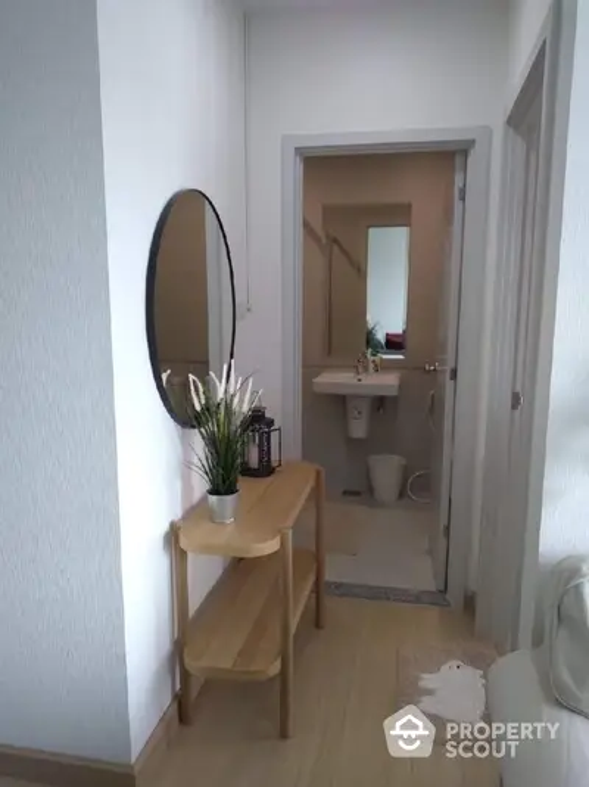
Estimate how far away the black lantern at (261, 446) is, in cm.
235.0
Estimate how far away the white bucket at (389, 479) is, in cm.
409.8
